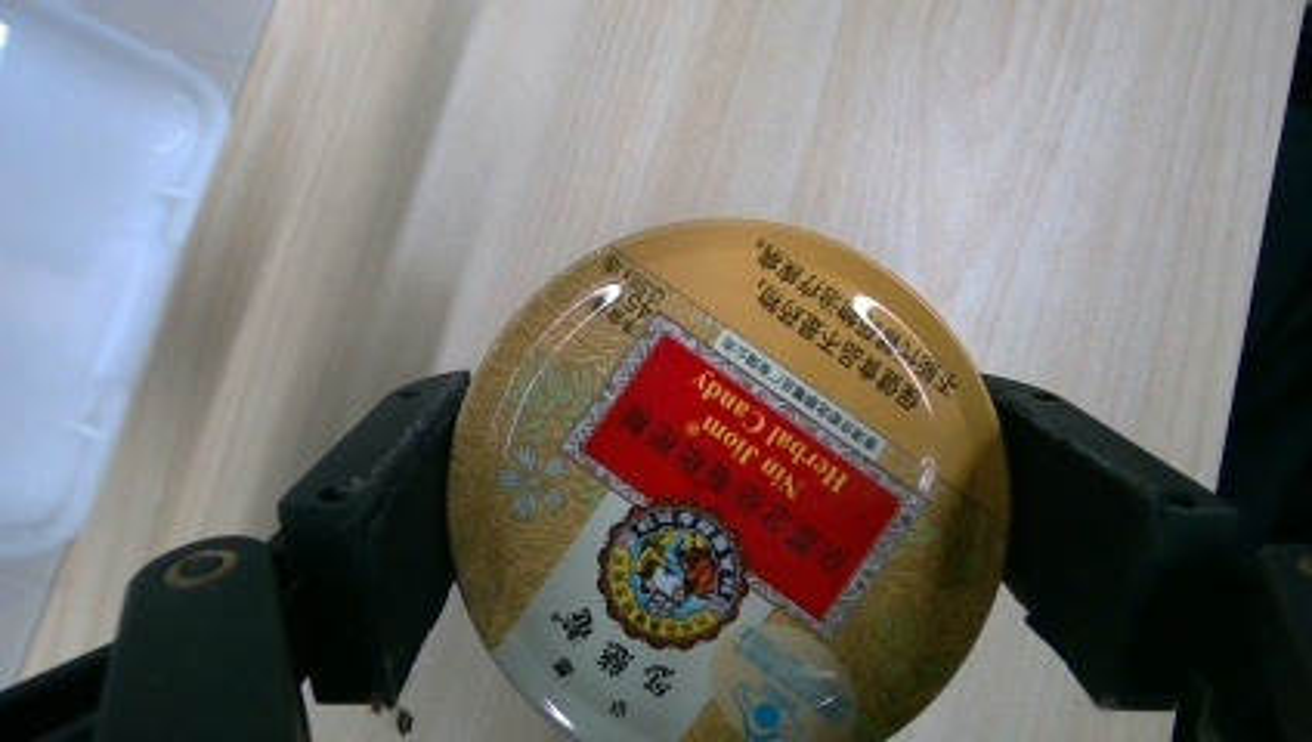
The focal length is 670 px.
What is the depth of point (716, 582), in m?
0.078
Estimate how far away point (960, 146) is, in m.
0.156
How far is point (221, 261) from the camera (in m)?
0.149
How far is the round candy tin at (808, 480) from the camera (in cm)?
8.0
